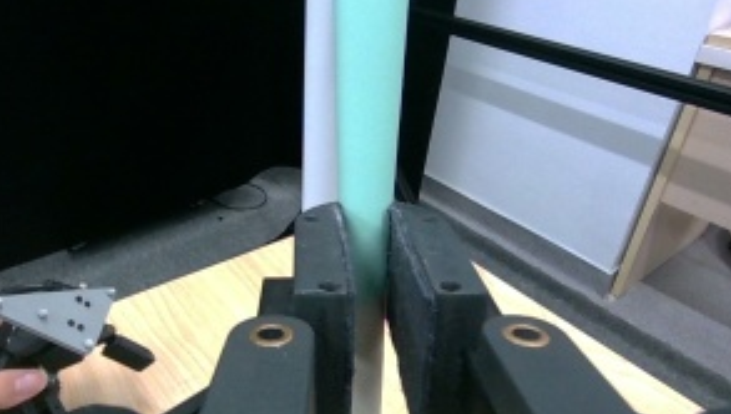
Operator: Which is more close to camera, the teal handle at (370, 78) or pixel (93, 260)?
Robot: the teal handle at (370, 78)
Operator: Depth to pixel (76, 345), please.
Robot: approx. 0.34 meters
Operator: which of pixel (205, 263) and pixel (722, 36) does the camera see from farther away
Robot: pixel (205, 263)
Operator: what is distance of pixel (465, 163) to the camera
Robot: approx. 1.83 meters
Operator: For this image, determine the depth of pixel (590, 86).
Robot: approx. 1.44 meters
Operator: How far is pixel (33, 11) from me, looking through this camera?
Robot: approx. 1.18 meters
Operator: Tell me the distance between the teal handle at (370, 78) and pixel (590, 86).
Robot: approx. 1.50 meters
